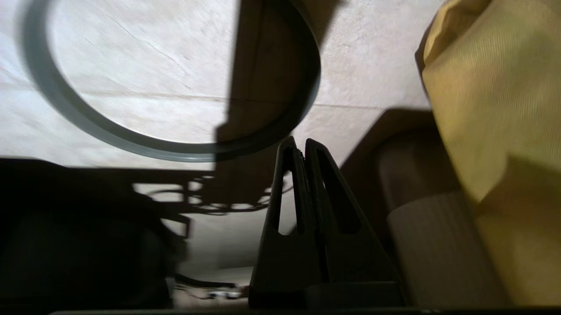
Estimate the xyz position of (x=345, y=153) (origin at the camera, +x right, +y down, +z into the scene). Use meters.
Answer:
(0.099, -0.009, 0.444)

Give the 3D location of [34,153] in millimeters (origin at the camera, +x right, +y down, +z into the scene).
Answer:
(-319, -7, 362)

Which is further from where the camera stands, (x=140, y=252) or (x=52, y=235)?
(x=140, y=252)

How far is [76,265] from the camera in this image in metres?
0.388

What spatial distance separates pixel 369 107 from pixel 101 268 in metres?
0.439

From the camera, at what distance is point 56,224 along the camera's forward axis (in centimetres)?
39.9

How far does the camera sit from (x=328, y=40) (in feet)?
0.876

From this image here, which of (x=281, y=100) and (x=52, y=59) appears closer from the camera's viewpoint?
(x=52, y=59)

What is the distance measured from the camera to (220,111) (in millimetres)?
336

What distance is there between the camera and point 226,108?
1.091 feet

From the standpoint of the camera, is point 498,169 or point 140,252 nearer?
point 498,169

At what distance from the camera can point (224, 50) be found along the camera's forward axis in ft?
0.865

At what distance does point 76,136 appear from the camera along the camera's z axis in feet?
1.130

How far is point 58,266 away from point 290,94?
37.9 centimetres

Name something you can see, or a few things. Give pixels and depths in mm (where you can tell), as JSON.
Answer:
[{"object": "loose grey rim ring", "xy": [109, 135]}, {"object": "big yellow bag", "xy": [491, 109], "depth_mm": 227}]

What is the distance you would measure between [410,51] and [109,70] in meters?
0.298

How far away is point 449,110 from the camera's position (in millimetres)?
261

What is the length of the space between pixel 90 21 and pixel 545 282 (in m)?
0.420
